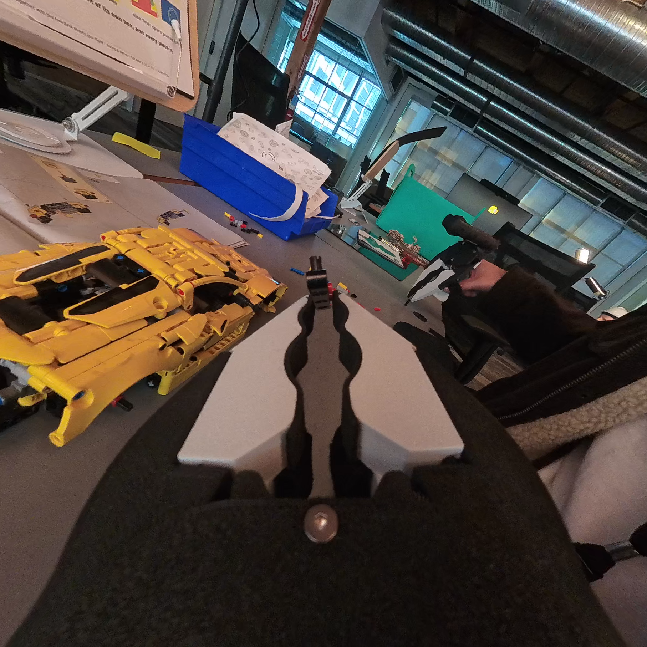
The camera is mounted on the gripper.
1. For this image, determine the depth of the surface at (412, 480).
Options: 9.3 cm | 6.1 cm
6.1 cm
2. At what distance from the camera does the surface at (162, 133) appear?
Options: 337.9 cm | 586.3 cm
337.9 cm
3. Distance of the surface at (466, 398) from the lens?
Options: 20.7 cm | 33.6 cm | 7.8 cm | 12.7 cm
7.8 cm
4. nearer the camera? the surface at (132, 34) or the surface at (390, 292)
Options: the surface at (390, 292) | the surface at (132, 34)
the surface at (132, 34)
5. Distance, the surface at (390, 292) to the surface at (132, 34)?
Options: 34.6 cm | 21.3 cm | 91.1 cm | 56.1 cm
56.1 cm
